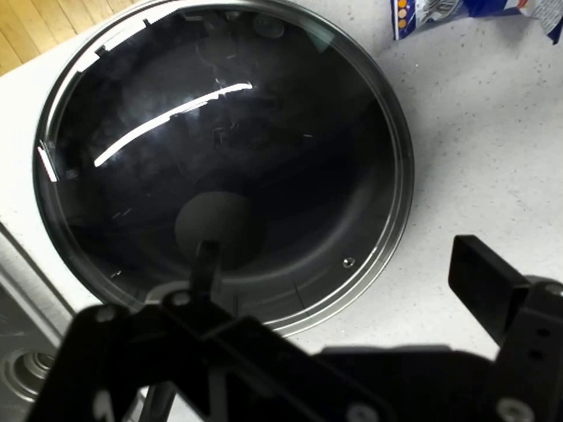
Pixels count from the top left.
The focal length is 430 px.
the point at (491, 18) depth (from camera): 33.8 cm
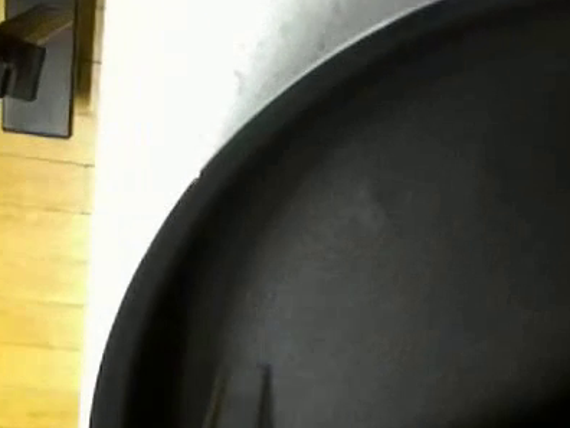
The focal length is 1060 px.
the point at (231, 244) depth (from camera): 30.4 cm
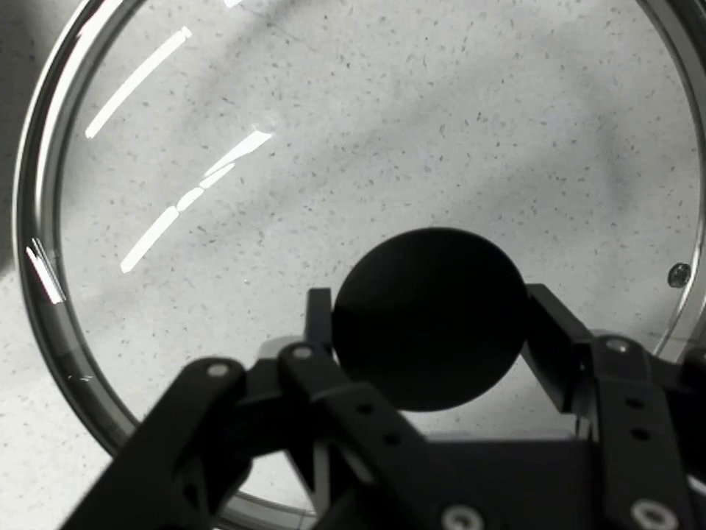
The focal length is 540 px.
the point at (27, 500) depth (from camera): 35.5 cm
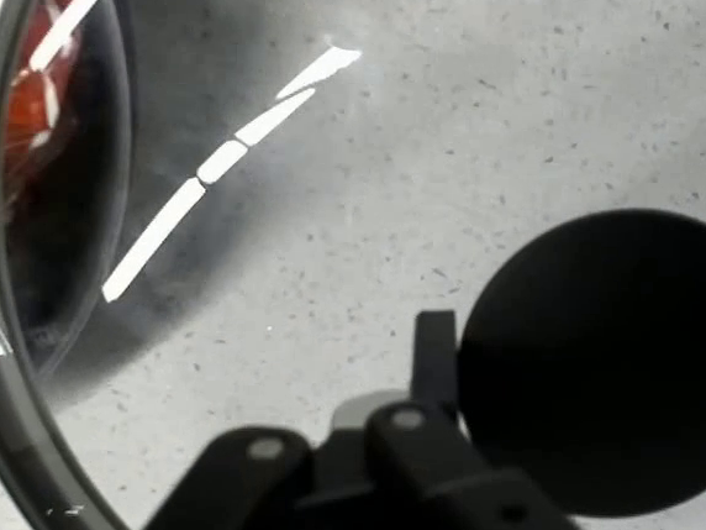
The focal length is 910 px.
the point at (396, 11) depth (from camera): 29.8 cm
